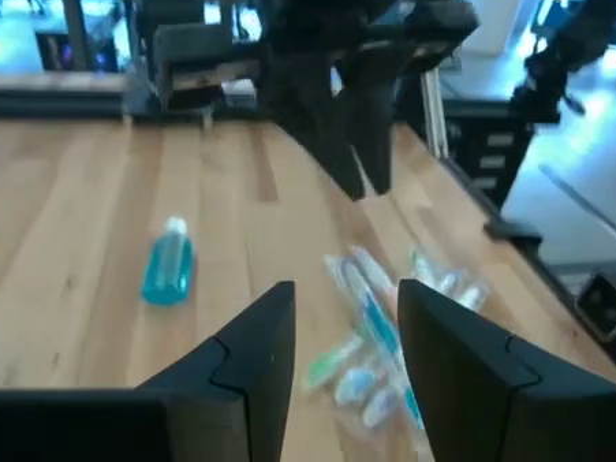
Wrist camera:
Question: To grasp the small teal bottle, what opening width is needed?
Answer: roughly 3.5cm

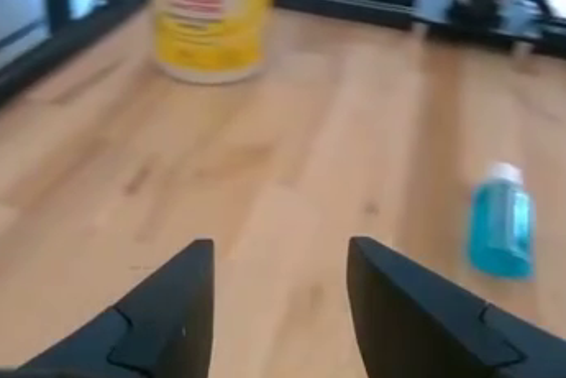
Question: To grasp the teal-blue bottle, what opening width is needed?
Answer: roughly 3.8cm

